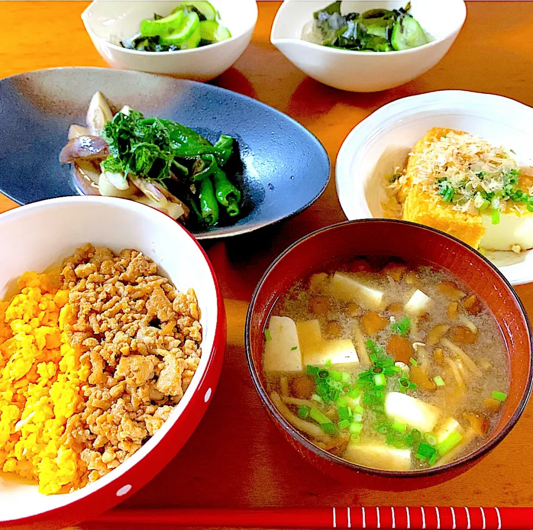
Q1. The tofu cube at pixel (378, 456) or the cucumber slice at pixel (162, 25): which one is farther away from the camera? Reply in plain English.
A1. My answer is the cucumber slice.

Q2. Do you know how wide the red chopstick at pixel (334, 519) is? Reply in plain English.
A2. About 0.3 in.

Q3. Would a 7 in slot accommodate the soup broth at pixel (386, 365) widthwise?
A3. Yes.

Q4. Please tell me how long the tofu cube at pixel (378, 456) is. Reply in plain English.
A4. My estimate is 1.0 in.

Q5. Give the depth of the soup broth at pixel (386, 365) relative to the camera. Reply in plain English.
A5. I'd estimate 12.4 in.

